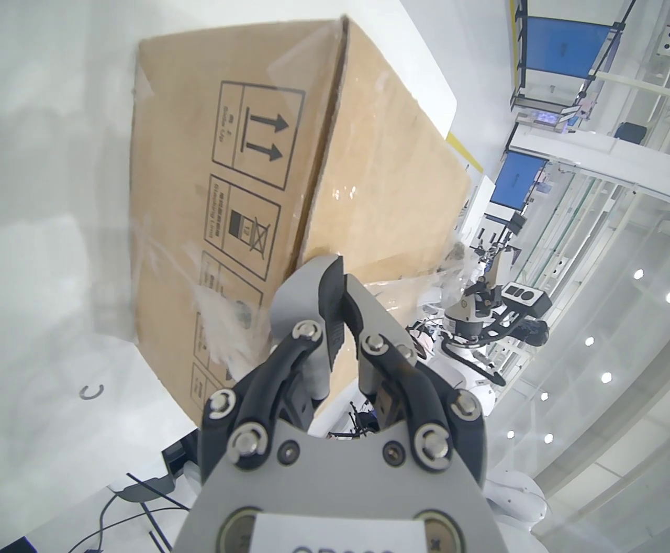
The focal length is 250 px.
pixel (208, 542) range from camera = 0.04 metres
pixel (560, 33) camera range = 2.47 metres
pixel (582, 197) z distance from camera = 4.98 metres
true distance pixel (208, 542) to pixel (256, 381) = 0.04 metres
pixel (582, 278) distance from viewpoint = 4.97 metres
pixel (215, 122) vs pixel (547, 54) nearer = pixel (215, 122)
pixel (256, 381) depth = 0.07 metres
